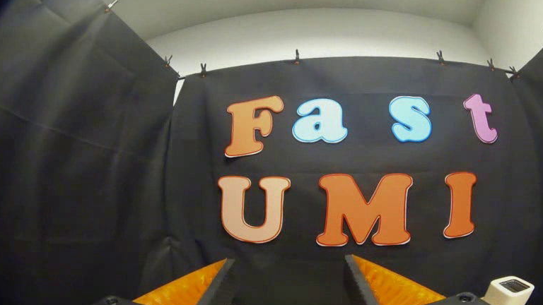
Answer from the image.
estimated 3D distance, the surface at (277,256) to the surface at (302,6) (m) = 2.553
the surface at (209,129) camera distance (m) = 1.032
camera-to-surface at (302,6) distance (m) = 1.920
